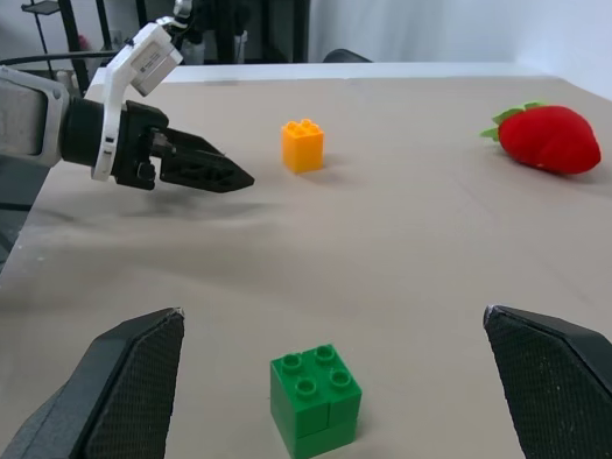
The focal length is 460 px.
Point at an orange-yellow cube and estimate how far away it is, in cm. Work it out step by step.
Pixel: (301, 138)
Endpoints: (303, 120), (303, 171)
Span in the image = 171 − 120 = 51 px
Physical span ≈ 5.0 cm
Depth = focal length × physical span / span in the image = 460 × 5.0 / 51 = 45.1 cm
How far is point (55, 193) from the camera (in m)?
0.412
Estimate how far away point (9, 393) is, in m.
0.236
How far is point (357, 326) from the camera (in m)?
0.279
